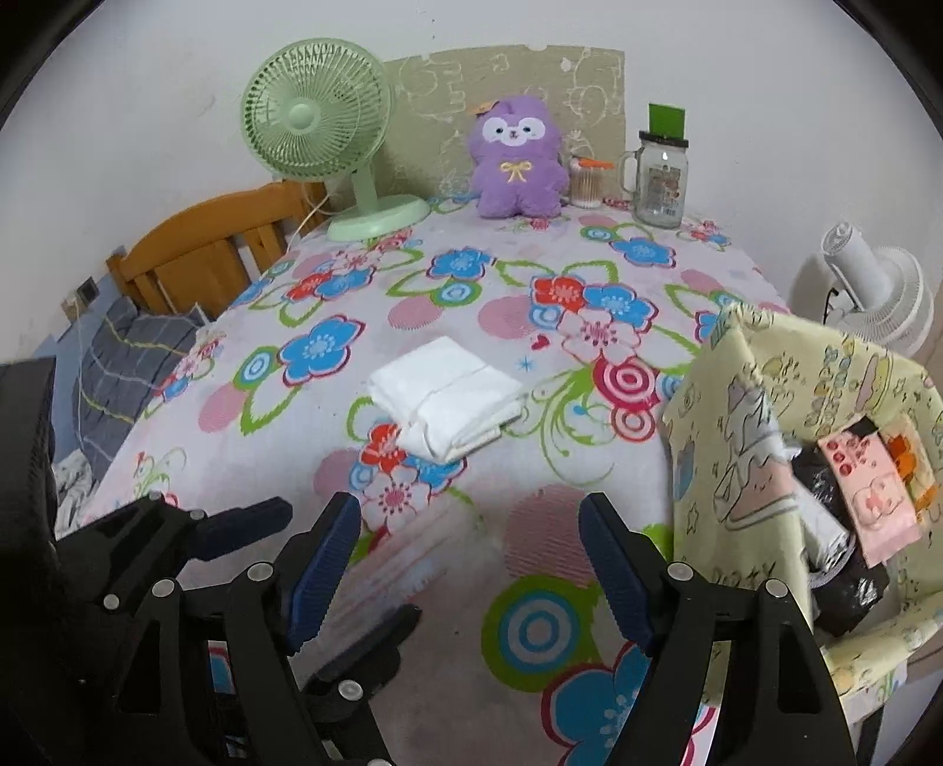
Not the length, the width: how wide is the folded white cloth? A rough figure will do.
about 3 inches
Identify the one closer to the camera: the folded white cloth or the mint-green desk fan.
the folded white cloth
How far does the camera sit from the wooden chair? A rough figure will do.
about 26 inches
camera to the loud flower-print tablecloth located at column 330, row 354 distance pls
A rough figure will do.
about 12 inches
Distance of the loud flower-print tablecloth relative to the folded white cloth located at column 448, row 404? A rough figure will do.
about 6 inches
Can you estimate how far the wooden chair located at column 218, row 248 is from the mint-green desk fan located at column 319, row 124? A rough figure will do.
about 22 inches
